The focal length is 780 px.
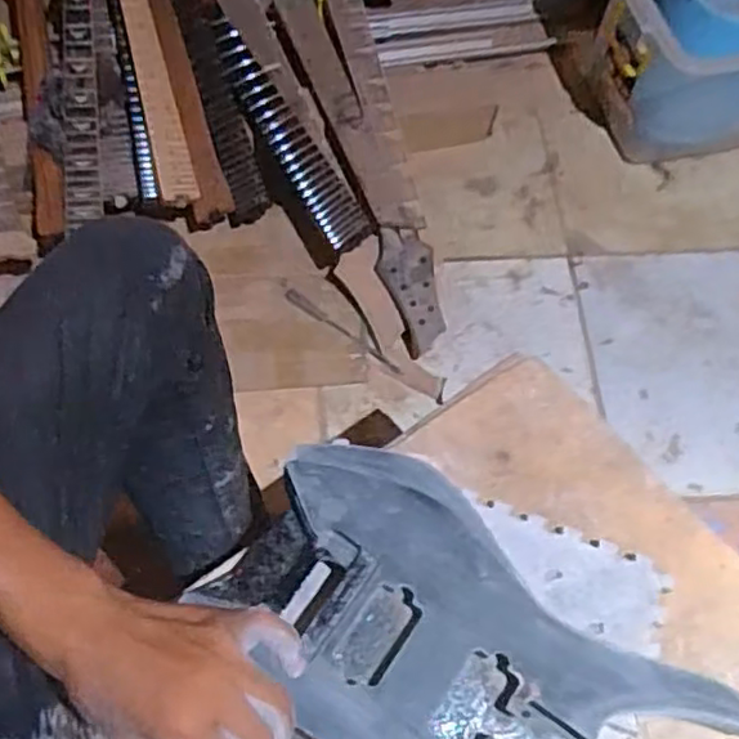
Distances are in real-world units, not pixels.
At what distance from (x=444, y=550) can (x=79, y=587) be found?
0.301 meters

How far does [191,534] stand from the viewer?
0.674 metres

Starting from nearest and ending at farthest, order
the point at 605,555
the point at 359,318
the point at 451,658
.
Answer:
1. the point at 451,658
2. the point at 605,555
3. the point at 359,318

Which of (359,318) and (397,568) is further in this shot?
(359,318)

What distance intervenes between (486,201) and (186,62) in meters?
0.518

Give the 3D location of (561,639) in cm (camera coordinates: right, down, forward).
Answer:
(13.7, 20.2, 58.9)

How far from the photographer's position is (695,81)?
4.084 feet

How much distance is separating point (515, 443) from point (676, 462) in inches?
21.17

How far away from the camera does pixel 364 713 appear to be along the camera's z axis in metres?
0.542

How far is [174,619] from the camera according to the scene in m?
0.401

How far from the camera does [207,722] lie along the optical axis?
36.3 centimetres

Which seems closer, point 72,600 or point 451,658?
point 72,600

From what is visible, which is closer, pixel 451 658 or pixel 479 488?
pixel 451 658

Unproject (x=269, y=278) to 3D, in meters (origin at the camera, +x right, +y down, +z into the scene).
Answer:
(-0.162, -0.134, 1.203)

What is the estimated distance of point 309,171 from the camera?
1.210 m

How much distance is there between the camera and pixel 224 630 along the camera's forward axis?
395mm

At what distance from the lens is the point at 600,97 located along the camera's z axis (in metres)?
1.405

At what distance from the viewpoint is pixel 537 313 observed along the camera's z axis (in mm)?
1233

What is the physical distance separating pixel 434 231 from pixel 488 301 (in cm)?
13.7

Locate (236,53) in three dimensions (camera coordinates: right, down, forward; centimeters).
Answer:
(-21.9, -48.8, 124.7)

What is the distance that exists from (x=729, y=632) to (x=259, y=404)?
2.220ft

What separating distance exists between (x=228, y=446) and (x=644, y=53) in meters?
0.917

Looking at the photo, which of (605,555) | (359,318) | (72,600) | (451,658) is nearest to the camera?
(72,600)
